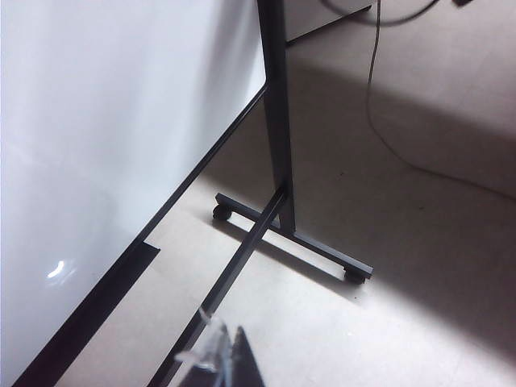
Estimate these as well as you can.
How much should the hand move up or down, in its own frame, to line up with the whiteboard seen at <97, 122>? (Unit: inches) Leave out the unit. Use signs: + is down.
0.9

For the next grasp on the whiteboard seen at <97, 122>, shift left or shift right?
left

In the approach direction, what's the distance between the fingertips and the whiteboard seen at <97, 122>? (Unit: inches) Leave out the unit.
10.0

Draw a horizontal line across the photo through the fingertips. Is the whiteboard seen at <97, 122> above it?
yes

